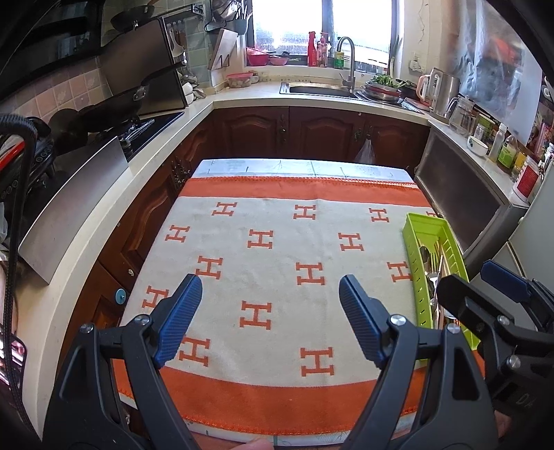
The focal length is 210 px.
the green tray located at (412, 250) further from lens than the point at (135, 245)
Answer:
nope
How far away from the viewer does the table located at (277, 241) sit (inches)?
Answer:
around 16 inches
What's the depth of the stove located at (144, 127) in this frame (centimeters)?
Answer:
around 64 centimeters
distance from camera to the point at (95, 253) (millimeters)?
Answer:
around 287 millimeters
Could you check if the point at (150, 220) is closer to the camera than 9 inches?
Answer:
nope
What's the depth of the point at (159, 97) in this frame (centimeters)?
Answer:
around 75 centimeters
